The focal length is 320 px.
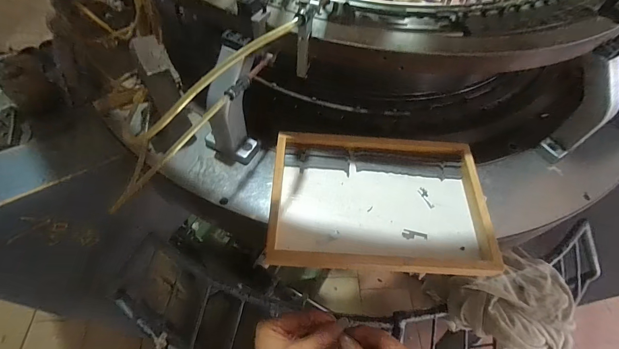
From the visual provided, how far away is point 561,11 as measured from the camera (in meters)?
0.428

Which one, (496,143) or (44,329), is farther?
(44,329)

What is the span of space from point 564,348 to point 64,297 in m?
1.839

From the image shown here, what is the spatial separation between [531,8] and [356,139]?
0.962 feet

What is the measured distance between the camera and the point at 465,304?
540 millimetres

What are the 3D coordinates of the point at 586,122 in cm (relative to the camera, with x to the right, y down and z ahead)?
(42.0, -7.8, 47.9)

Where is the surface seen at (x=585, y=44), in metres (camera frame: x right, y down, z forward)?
(0.354, -0.166, 0.404)

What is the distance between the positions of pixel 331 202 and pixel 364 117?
6.86 inches

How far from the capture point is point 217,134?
18.47 inches

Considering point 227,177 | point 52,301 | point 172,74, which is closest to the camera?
point 172,74

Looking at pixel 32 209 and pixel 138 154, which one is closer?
pixel 138 154

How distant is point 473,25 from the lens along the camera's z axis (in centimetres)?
39.9

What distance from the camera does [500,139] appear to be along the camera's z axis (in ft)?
1.785

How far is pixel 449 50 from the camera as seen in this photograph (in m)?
0.373

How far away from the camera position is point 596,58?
0.444m

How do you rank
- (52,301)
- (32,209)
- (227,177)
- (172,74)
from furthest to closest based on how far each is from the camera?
(52,301), (32,209), (227,177), (172,74)

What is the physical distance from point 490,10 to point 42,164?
727 mm

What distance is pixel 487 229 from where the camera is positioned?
16.70 inches

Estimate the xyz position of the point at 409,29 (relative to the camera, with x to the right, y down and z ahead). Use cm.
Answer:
(13.4, -19.2, 42.0)

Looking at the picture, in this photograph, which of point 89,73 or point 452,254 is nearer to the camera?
point 452,254

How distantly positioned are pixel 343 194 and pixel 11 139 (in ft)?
1.863

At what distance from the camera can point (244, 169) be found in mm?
487

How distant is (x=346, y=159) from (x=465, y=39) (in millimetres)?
221
